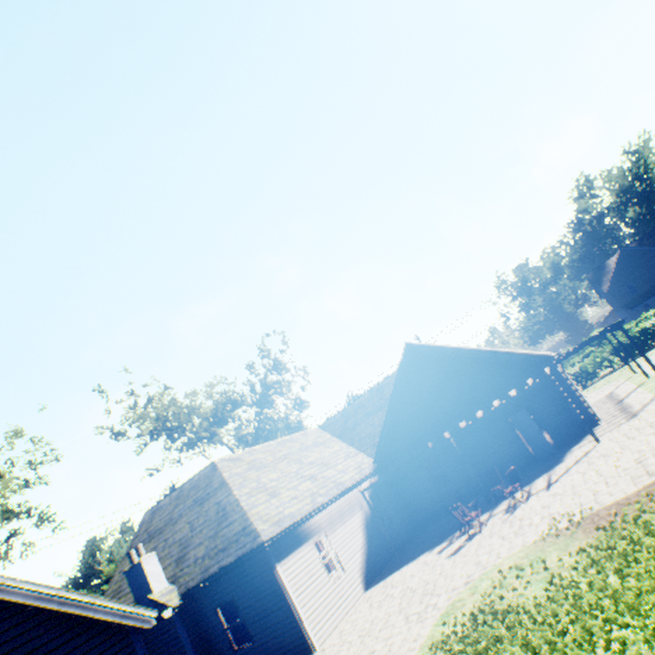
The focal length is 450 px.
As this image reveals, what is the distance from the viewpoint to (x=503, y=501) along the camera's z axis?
16.4 metres

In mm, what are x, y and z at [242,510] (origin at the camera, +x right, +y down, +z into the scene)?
(-3014, 6687, 16607)

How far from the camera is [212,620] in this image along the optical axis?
15.4m

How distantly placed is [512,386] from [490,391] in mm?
1044

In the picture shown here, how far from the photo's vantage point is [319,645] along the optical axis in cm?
1360

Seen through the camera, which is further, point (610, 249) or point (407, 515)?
point (610, 249)

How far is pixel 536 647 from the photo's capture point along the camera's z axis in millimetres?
6564

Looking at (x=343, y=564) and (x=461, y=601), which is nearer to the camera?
(x=461, y=601)

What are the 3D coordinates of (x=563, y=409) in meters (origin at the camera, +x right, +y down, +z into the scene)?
(10.56, 3.70, 19.22)

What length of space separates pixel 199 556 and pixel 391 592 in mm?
7033

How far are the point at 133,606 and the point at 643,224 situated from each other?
85.3 m

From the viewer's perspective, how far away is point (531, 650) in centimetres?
665

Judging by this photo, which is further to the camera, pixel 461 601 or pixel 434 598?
pixel 434 598

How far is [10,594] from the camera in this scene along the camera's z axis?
869 cm

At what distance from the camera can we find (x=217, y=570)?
15019mm

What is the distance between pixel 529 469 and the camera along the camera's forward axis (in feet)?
61.5

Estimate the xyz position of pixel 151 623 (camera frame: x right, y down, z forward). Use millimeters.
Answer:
(-3785, 6480, 10108)

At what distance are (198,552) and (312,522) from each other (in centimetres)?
433

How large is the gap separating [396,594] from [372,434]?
11.8 meters

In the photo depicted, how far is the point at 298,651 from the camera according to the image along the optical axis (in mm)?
13734

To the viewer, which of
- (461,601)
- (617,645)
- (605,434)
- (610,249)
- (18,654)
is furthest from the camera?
(610,249)

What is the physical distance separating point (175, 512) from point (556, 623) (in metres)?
18.1

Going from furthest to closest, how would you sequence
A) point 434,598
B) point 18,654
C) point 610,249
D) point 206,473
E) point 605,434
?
point 610,249 > point 206,473 > point 605,434 > point 434,598 > point 18,654
